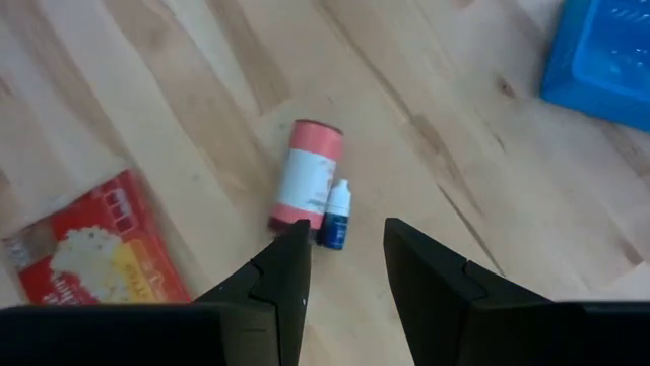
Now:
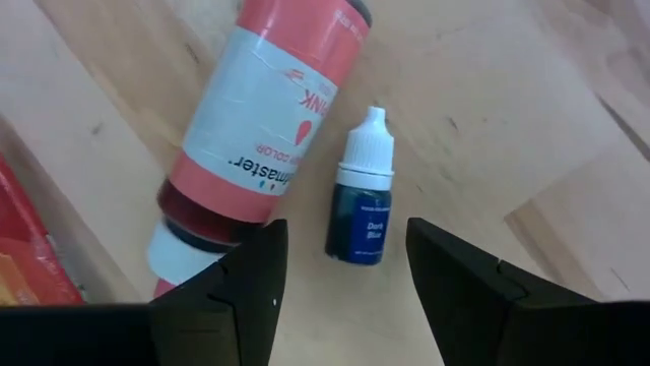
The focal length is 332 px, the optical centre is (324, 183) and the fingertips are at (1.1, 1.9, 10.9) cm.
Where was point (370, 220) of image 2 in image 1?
[338, 228]
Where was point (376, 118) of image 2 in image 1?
[343, 184]
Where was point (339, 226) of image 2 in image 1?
[325, 230]
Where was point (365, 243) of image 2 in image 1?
[336, 239]
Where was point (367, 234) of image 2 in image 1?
[337, 235]
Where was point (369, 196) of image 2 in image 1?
[339, 218]
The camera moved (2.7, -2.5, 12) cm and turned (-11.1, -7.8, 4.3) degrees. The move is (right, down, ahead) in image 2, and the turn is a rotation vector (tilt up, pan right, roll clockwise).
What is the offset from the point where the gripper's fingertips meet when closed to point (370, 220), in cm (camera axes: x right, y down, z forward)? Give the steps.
Same point in image 1: (338, 228)
Lens distortion: small
Without the rotation = (338, 228) rotated by (11.1, 7.8, -4.3) degrees = (385, 161)
Shift in y = 161 - 220 = -59 px
Pixels from centre = 161 - 183 = -22 px
Depth = (focal length * move down - pixels from centre * move ahead) / shift = (332 * (-2.5) - (-22) * 12) / (-59) = (-830 - (-264)) / (-59) = -566 / (-59) = 9.6 cm
Right of the camera = (x - centre x) * depth / focal length = (370 - 324) * 9.6 / 332 = 1.3 cm
Down from the camera = (y - centre y) * depth / focal length = (220 - 183) * 9.6 / 332 = 1.1 cm
Offset = (right, down, depth) - fingertips = (1.3, 1.1, 9.6) - (1.1, 1.9, 10.9) = (0.2, -0.8, -1.3) cm
If I closed now, would that point be between the fingertips? maybe
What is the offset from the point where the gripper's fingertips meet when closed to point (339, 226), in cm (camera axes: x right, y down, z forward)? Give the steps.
Same point in image 1: (325, 230)
Lens distortion: small
Without the rotation = (325, 230) rotated by (11.1, 7.8, -4.3) degrees = (372, 164)
Shift in y = 164 - 226 = -62 px
Pixels from centre = 164 - 183 = -19 px
Depth = (focal length * move down - pixels from centre * move ahead) / shift = (332 * (-2.5) - (-19) * 12) / (-62) = (-830 - (-228)) / (-62) = -602 / (-62) = 9.7 cm
Right of the camera = (x - centre x) * depth / focal length = (339 - 324) * 9.7 / 332 = 0.4 cm
Down from the camera = (y - centre y) * depth / focal length = (226 - 183) * 9.7 / 332 = 1.3 cm
Offset = (right, down, depth) - fingertips = (0.4, 1.3, 9.7) - (1.1, 1.9, 10.9) = (-0.7, -0.6, -1.2) cm
If I closed now, would that point be between the fingertips? yes
